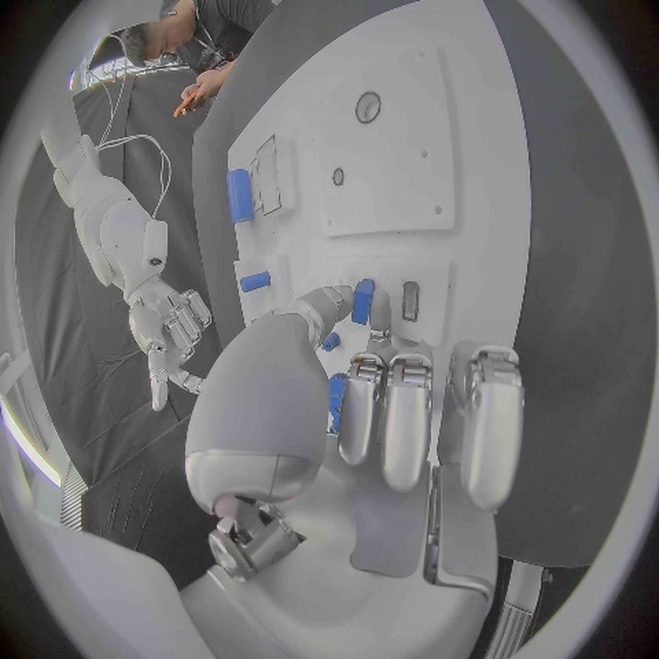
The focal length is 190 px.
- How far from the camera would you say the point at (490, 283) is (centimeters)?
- 9.5 cm
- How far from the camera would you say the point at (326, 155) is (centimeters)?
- 13.8 cm
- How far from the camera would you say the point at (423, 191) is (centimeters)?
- 10.1 cm
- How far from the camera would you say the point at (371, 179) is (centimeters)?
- 12.1 cm
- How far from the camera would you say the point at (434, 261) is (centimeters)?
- 11.2 cm
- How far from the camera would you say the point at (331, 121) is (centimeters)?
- 12.3 cm
